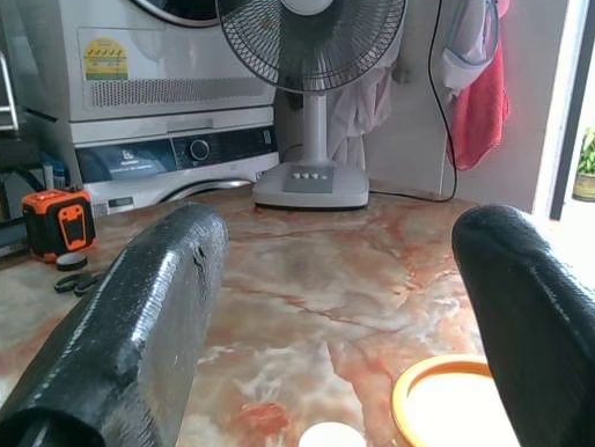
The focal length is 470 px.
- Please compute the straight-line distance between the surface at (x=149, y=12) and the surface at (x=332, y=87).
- Roughly 44.2 centimeters.
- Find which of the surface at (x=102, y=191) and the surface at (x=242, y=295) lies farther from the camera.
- The surface at (x=102, y=191).
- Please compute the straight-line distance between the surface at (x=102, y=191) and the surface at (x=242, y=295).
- Roughly 58.8 centimeters.
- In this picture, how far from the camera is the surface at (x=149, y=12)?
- Roughly 98.8 centimeters.
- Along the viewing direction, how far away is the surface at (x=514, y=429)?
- Roughly 8.0 centimeters.
